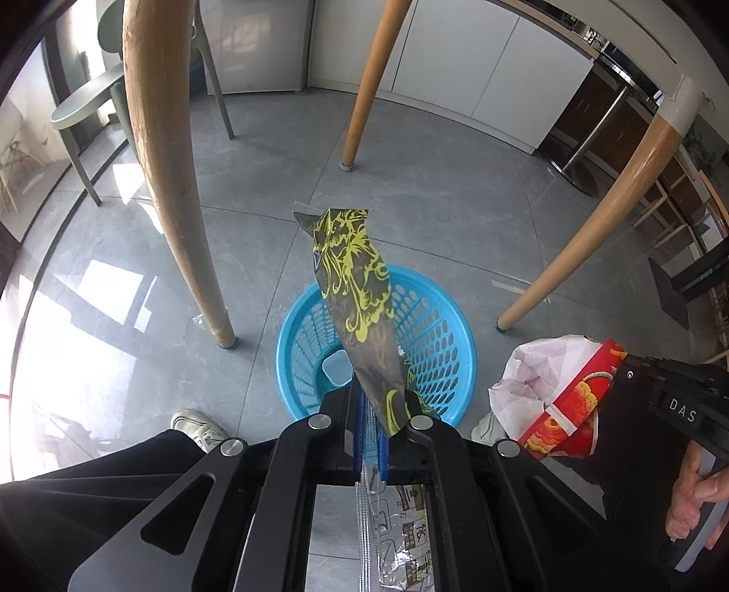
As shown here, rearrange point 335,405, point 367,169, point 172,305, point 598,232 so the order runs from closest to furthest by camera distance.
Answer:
1. point 335,405
2. point 598,232
3. point 172,305
4. point 367,169

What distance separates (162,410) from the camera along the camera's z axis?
45.0 cm

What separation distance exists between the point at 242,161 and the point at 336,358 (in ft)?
2.32

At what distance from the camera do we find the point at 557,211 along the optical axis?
97.1cm

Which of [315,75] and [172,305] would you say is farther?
[315,75]

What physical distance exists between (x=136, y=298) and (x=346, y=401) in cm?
73.2

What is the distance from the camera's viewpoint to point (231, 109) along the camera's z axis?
89.0 cm

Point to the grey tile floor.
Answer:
(433,191)

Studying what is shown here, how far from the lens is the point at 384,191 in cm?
79.5

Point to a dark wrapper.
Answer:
(359, 308)

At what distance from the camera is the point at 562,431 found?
12.2cm

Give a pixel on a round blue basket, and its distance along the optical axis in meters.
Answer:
[450,328], 0.397 meters

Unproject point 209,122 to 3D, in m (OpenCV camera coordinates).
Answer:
(-0.656, -0.736, 0.837)

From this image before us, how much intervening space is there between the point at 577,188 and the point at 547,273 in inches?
47.61

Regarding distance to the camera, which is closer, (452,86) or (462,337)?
(462,337)

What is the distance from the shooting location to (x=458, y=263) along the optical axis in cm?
73.5

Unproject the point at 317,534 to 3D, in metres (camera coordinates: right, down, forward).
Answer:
(-0.106, 0.474, 0.413)

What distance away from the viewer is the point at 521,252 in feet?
2.65

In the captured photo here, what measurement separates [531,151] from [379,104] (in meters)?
0.80

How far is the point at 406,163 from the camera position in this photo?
2.870 feet
